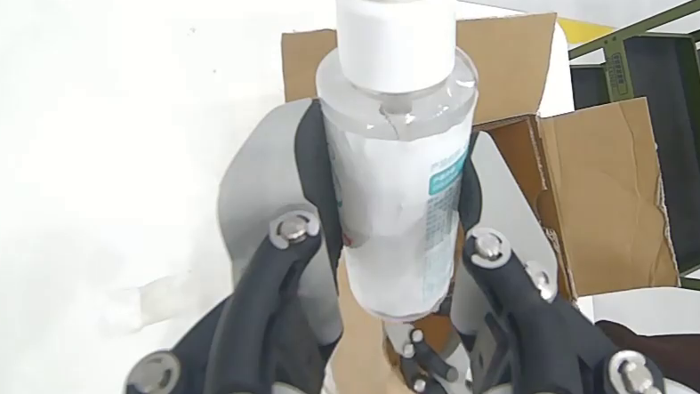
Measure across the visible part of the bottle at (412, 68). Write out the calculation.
Real size ≈ 3.9 cm
Opposite edges: (316, 82), (471, 61)
Size in pixels = sqrt((471 - 316)^2 + (82 - 61)^2) = 156 px
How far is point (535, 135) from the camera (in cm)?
51.7
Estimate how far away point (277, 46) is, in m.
0.554
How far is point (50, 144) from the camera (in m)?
0.435
